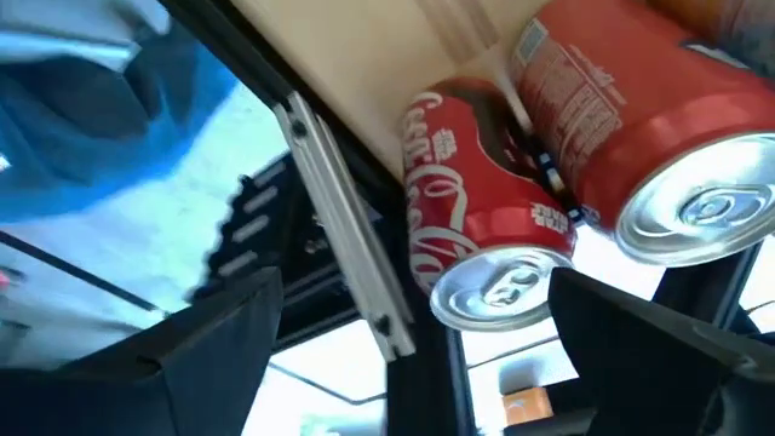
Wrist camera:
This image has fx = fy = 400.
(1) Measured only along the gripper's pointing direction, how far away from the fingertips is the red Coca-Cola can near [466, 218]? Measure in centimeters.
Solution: 5.3
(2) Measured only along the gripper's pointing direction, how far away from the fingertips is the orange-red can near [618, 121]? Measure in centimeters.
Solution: 3.9
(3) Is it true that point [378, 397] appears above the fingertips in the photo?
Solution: no
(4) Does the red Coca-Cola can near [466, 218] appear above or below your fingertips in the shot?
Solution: above
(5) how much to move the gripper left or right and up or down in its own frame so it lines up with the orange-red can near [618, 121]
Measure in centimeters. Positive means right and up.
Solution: (6.4, 4.1)
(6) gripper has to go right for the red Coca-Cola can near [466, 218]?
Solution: yes
